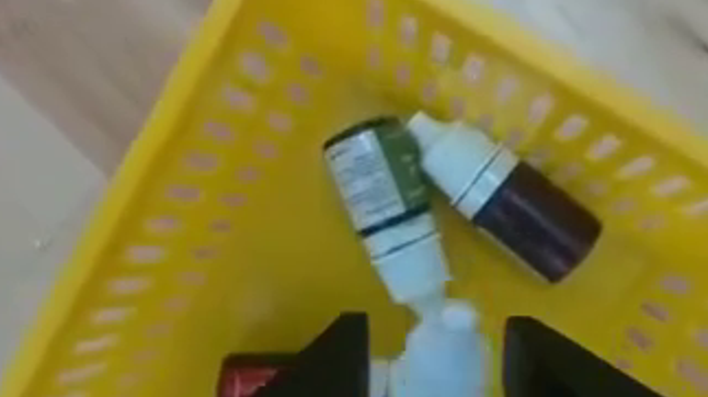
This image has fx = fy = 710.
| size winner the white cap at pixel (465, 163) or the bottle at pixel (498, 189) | The bottle |
